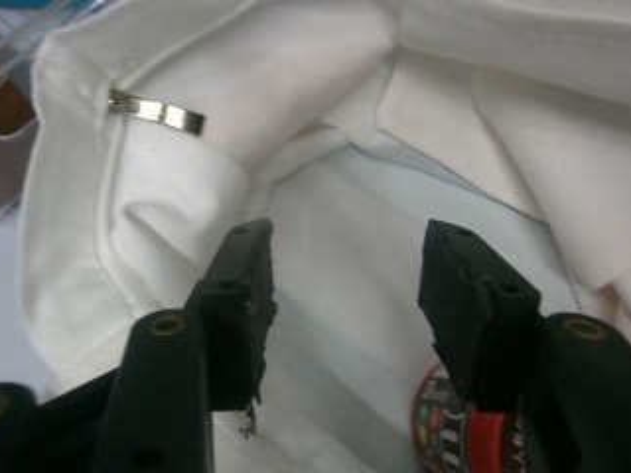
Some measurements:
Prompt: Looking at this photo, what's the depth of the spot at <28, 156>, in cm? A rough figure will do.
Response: 19 centimeters

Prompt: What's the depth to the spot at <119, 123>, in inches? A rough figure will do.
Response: 6 inches

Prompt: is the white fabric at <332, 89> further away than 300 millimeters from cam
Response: Nope

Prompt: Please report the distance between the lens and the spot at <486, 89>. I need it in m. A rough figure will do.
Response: 0.21 meters

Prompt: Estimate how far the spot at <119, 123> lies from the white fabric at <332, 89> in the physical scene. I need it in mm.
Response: 88 millimeters

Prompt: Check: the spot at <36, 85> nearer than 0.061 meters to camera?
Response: Nope

